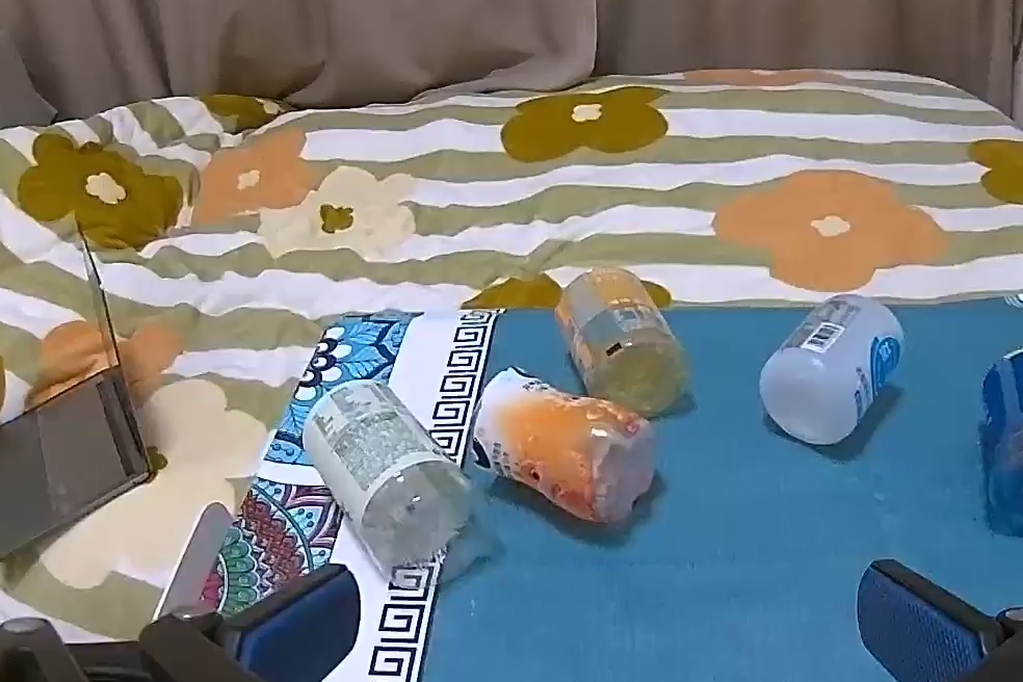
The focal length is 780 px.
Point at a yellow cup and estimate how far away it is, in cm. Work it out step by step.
Pixel: (625, 339)
Endpoints: (586, 272), (657, 415)
Size in the image = √((657 − 586)² + (415 − 272)²) = 160 px
Real size ≈ 9.6 cm
Depth = focal length × real size / size in the image = 780 × 9.6 / 160 = 46.8 cm
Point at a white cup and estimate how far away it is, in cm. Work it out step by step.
Pixel: (833, 367)
Endpoints: (787, 336), (875, 398)
Size in the image = √((875 − 787)² + (398 − 336)²) = 108 px
Real size ≈ 5.9 cm
Depth = focal length × real size / size in the image = 780 × 5.9 / 108 = 42.6 cm
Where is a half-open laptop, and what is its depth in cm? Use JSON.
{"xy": [74, 443], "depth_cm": 73.8}
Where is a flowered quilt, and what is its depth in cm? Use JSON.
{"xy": [521, 183], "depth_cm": 109.1}
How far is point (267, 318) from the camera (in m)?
0.90
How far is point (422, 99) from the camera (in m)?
1.39
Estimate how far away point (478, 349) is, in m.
0.52
